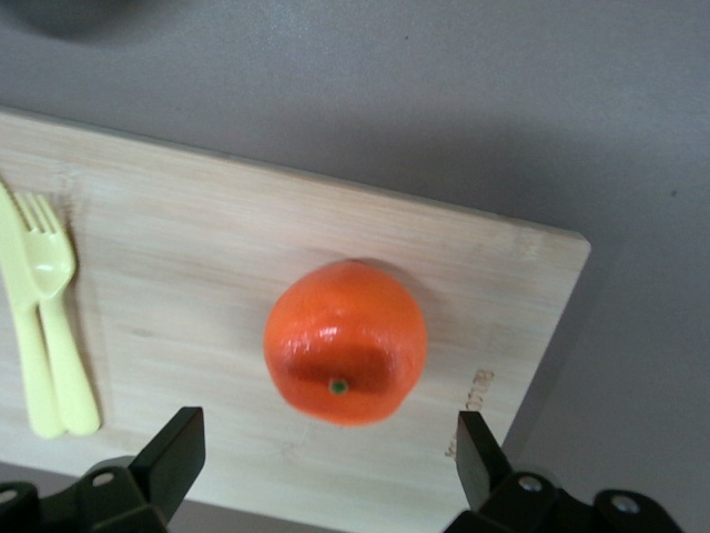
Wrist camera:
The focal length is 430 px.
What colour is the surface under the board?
The surface under the board is grey.
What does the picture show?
A round orange fruit and pale yellow cutlery lie on a light wooden board on a grey surface, with two black gripper fingers at the bottom edge.
Compute the norm of the vector from the yellow plastic fork near [50, 312] to pixel [498, 200]. Answer in meters. Roughly is fine.
About 0.25m apart.
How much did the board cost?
Can't tell from the photo.
